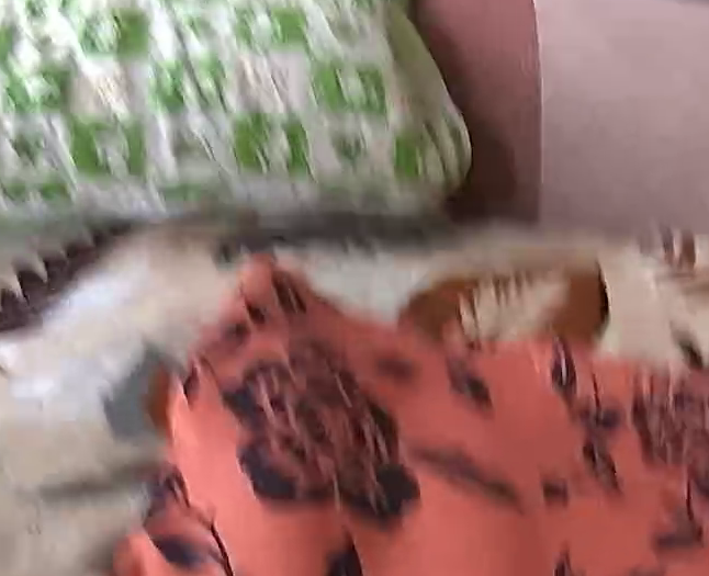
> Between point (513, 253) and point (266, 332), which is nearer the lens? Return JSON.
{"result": "point (266, 332)"}
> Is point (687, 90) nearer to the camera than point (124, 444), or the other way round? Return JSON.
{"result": "point (124, 444)"}
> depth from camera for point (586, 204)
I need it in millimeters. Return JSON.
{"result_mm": 517}
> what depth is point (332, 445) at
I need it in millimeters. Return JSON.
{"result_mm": 225}
